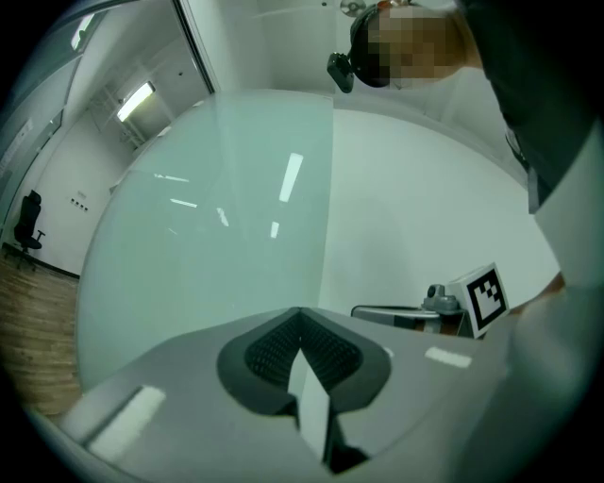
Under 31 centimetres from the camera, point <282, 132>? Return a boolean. false
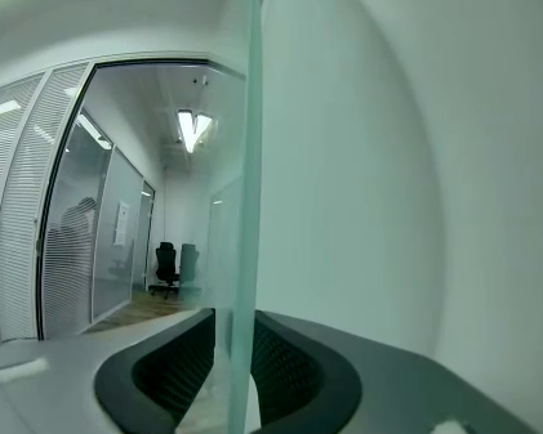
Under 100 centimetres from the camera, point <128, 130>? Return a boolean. false
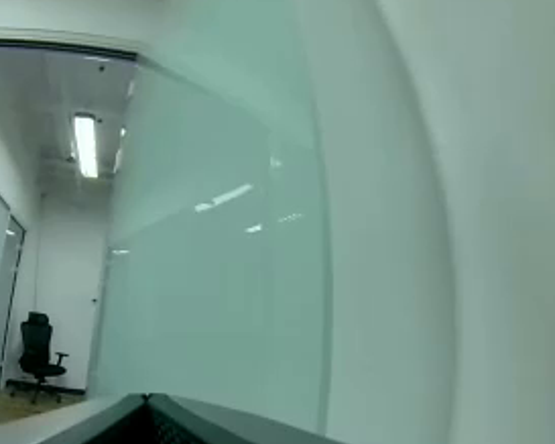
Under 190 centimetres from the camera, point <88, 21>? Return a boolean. true
